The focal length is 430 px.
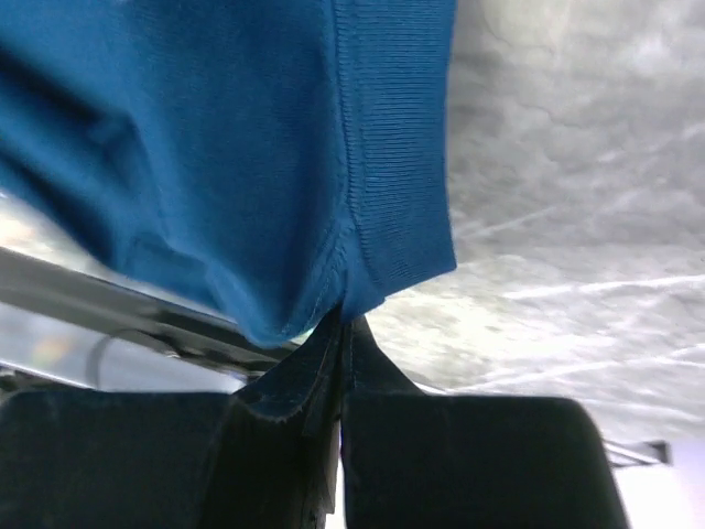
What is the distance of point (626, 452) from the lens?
0.340 metres

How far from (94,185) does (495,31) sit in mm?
153

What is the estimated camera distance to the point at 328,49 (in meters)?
0.098

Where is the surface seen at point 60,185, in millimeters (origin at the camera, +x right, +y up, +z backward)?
(-119, 30, -169)

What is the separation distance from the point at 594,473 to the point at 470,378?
25.9 cm

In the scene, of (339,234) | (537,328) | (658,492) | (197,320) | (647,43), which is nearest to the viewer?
(647,43)

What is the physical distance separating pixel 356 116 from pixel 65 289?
28.6cm

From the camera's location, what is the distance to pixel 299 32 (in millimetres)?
99

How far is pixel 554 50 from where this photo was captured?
0.093m

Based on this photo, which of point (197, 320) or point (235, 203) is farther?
point (197, 320)

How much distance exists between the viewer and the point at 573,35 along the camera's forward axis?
0.089 metres

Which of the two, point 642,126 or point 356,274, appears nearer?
point 642,126

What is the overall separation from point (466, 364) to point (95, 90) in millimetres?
223

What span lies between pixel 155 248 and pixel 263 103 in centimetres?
11.4

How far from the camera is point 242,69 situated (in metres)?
0.107

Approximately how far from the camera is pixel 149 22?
9.7 cm

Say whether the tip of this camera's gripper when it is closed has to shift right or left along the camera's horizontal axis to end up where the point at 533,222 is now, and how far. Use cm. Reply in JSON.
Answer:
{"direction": "right", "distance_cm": 6.1}

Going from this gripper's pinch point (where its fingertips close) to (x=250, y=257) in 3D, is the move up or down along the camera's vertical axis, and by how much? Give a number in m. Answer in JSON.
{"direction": "up", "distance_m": 0.020}

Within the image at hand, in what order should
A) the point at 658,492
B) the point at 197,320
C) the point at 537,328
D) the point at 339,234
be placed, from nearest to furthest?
1. the point at 339,234
2. the point at 537,328
3. the point at 197,320
4. the point at 658,492

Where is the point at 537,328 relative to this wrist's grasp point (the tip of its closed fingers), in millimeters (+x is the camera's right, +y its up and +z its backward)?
(87, -13, -51)

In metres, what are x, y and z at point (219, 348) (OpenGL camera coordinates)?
(-0.105, -0.064, -0.320)

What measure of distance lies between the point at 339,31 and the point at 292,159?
39 mm

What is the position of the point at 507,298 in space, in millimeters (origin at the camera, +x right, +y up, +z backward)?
(62, -15, -183)

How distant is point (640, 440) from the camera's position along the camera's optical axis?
30.8 cm

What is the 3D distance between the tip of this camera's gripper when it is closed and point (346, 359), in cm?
5.3

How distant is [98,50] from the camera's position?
0.119m

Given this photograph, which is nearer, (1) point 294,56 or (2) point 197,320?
(1) point 294,56
